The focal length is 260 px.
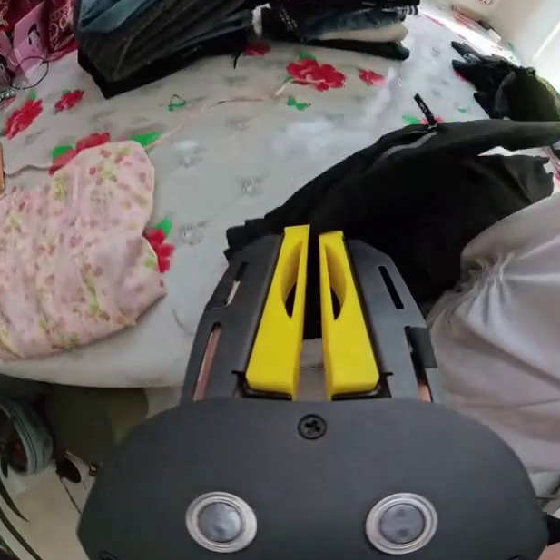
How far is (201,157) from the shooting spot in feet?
1.55

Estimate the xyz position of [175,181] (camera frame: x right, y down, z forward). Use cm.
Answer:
(-20.7, -17.9, 45.3)

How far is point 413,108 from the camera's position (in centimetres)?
58.3

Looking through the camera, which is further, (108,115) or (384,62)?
(384,62)

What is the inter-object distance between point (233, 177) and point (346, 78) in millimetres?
499

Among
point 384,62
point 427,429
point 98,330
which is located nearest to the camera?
point 427,429

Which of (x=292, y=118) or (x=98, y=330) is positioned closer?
(x=98, y=330)

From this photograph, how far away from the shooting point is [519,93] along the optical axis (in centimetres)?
57.9

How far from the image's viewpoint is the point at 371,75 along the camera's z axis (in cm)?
60.6

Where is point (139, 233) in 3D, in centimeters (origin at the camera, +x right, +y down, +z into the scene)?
(-20.7, -5.9, 34.4)

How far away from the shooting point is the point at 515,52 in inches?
42.86

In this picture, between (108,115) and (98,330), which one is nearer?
(98,330)

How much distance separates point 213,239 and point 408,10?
37.35 inches

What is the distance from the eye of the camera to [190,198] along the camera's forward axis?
17.69 inches

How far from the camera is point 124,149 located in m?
0.39

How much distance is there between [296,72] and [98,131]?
1.819ft

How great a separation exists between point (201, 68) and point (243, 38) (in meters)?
0.19

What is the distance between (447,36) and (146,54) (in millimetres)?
1690

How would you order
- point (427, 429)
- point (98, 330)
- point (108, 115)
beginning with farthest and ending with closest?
1. point (108, 115)
2. point (98, 330)
3. point (427, 429)

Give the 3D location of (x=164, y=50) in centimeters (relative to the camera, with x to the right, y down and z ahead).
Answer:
(-32.1, -54.4, 44.1)

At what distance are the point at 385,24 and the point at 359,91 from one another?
317 mm

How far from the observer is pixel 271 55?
0.58 metres

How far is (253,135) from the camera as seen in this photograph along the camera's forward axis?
499 mm
